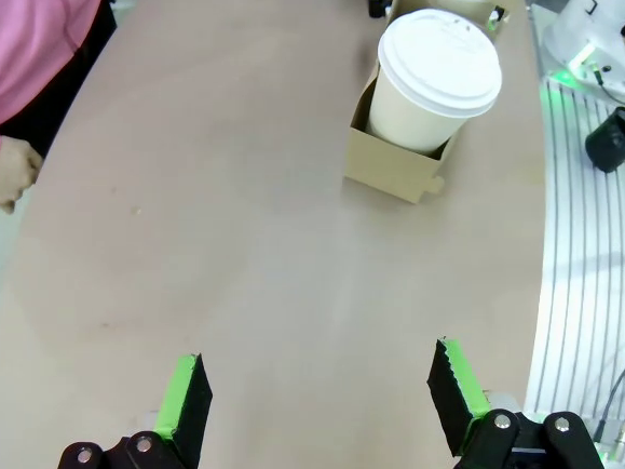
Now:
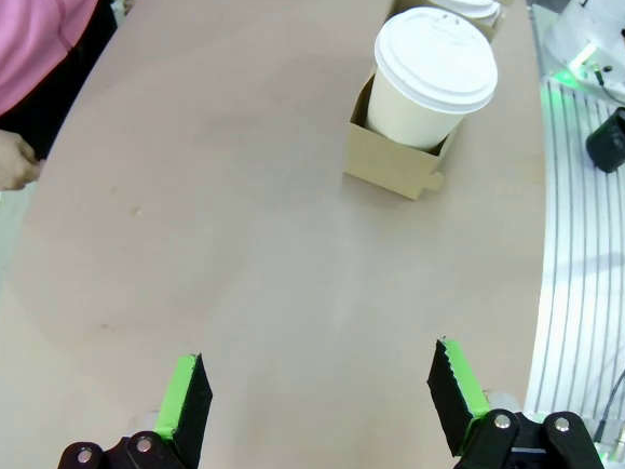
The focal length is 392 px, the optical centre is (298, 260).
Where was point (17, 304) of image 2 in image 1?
[17, 304]
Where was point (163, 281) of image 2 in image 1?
[163, 282]
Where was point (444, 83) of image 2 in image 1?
[444, 84]
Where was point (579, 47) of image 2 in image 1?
[578, 46]
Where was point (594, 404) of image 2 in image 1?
[593, 404]
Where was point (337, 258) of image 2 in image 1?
[337, 259]
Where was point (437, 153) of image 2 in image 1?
[438, 158]
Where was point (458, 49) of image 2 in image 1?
[458, 49]
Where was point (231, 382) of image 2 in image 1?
[231, 382]
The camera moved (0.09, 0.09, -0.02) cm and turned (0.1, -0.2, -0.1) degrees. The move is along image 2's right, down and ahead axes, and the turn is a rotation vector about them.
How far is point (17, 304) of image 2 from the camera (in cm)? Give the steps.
Same point in image 1: (17, 304)
Lens distortion: too large to triangulate
Estimated depth ≈ 38.6 cm
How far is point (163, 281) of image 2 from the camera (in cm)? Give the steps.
Same point in image 1: (163, 282)
Lens distortion: small
Without the rotation = (163, 282) rotated by (-0.1, 0.2, 0.1) degrees = (164, 282)
Disparity in x = 164 - 163 = 1 px, too small to triangulate
Estimated depth ≈ 38.3 cm
